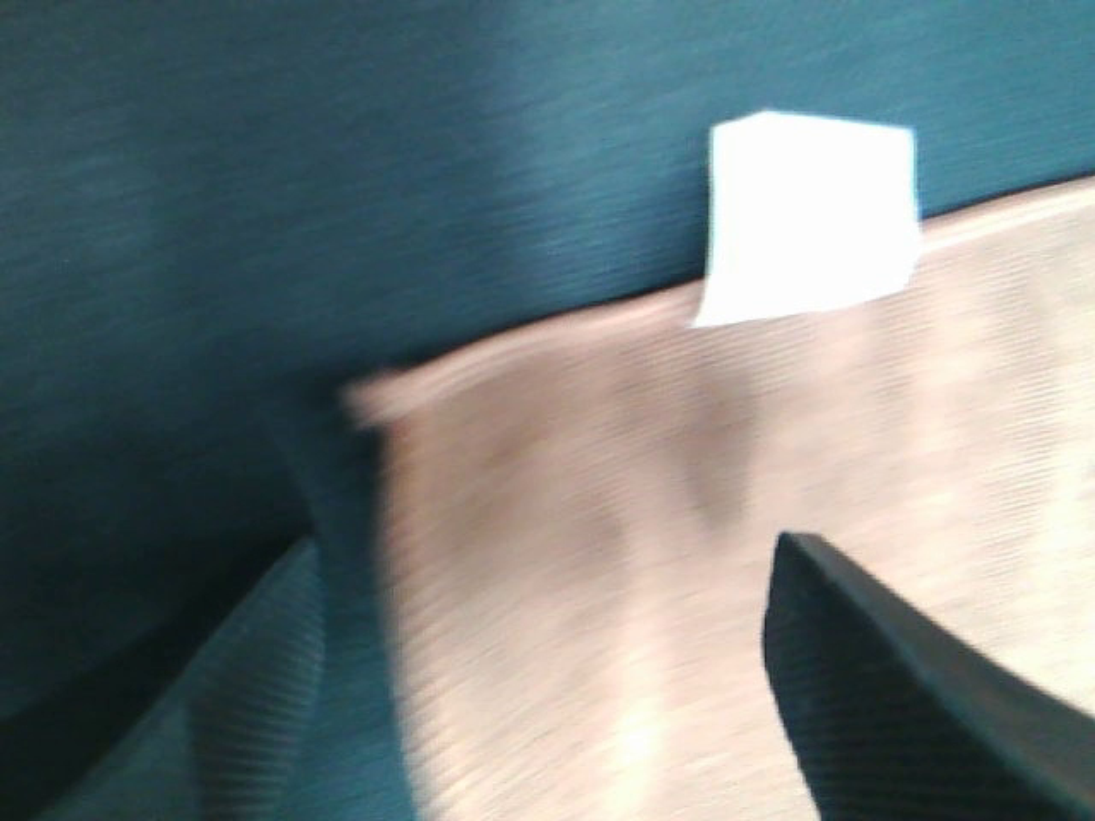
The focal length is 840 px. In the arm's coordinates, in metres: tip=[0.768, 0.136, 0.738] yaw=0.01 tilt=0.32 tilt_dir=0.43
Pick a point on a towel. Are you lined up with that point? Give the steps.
Towel: pixel (685, 464)
Going straight down, the gripper lands at: (524, 565)
Gap right in the picture ≈ 0.026 m
Gap up in the picture ≈ 0.014 m
Picture right, in the arm's axes = (cos(yaw), sin(yaw)) = (cos(0.01), sin(0.01)) = (1.000, 0.010)
Picture up, in the arm's axes = (-sin(yaw), cos(yaw)) = (-0.010, 1.000)
Move = gap right × picture right + gap up × picture up = 0.026 × (1.000, 0.010) + 0.014 × (-0.010, 1.000) = (0.026, 0.014) m
Goal = tip + move = (0.768, 0.136) + (0.026, 0.014) = (0.794, 0.150) m
Distance to move = √(0.026² + 0.014²) = 0.030 m
Lined up (within 0.02 m)? 0.030 ≥ 0.02, so no
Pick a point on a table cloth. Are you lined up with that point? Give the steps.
Table cloth: pixel (343, 170)
Going straight down, the gripper lands at: (524, 565)
Gap right in the picture ≈ -0.024 m
Gap up in the picture ≈ 0.058 m
Picture right, in the arm's axes = (cos(yaw), sin(yaw)) = (cos(0.01), sin(0.01)) = (1.000, 0.010)
Picture up, in the arm's axes = (-sin(yaw), cos(yaw)) = (-0.010, 1.000)
Move = gap right × picture right + gap up × picture up = -0.024 × (1.000, 0.010) + 0.058 × (-0.010, 1.000) = (-0.025, 0.058) m
Goal = tip + move = (0.768, 0.136) + (-0.025, 0.058) = (0.743, 0.194) m
Distance to move = √((-0.025)² + 0.058²) = 0.063 m
Lined up (within 0.02 m)? 0.063 ≥ 0.02, so no
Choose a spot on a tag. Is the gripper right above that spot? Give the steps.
Tag: pixel (806, 216)
Going straight down, the gripper lands at: (524, 565)
Gap right in the picture ≈ 0.045 m
Gap up in the picture ≈ 0.053 m
Picture right, in the arm's axes = (cos(yaw), sin(yaw)) = (cos(0.01), sin(0.01)) = (1.000, 0.010)
Picture up, in the arm's axes = (-sin(yaw), cos(yaw)) = (-0.010, 1.000)
Move = gap right × picture right + gap up × picture up = 0.045 × (1.000, 0.010) + 0.053 × (-0.010, 1.000) = (0.044, 0.053) m
Goal = tip + move = (0.768, 0.136) + (0.044, 0.053) = (0.812, 0.189) m
Distance to move = √(0.044² + 0.053²) = 0.069 m
Lined up (within 0.02 m)? 0.069 ≥ 0.02, so no
